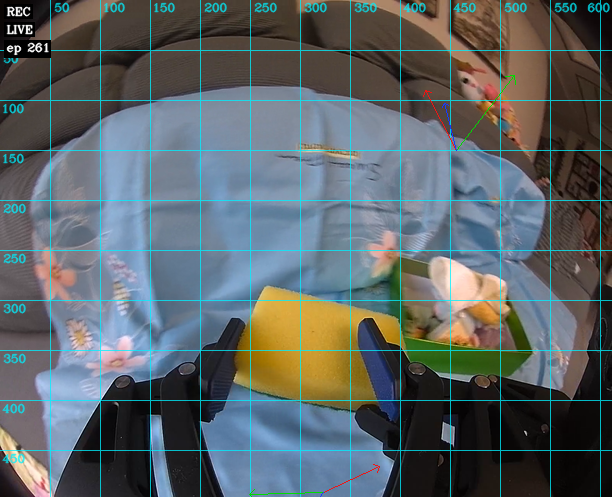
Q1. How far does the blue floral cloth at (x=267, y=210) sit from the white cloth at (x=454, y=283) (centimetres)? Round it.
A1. 30

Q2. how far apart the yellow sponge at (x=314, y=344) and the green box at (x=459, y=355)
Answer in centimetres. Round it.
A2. 28

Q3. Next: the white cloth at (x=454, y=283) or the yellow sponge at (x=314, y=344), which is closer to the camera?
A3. yellow sponge

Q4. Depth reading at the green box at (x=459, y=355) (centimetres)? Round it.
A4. 26

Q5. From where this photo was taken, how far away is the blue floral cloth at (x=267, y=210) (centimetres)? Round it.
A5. 32

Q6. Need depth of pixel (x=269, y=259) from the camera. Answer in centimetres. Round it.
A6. 35

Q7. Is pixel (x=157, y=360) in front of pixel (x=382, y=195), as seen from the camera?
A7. yes

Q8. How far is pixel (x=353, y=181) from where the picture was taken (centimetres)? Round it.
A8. 35

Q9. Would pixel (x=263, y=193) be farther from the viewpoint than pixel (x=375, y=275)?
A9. no

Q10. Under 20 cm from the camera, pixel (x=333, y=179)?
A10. no

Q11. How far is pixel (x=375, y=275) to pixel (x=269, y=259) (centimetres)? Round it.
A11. 20

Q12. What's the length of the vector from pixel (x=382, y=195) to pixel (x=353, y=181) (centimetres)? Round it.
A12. 6

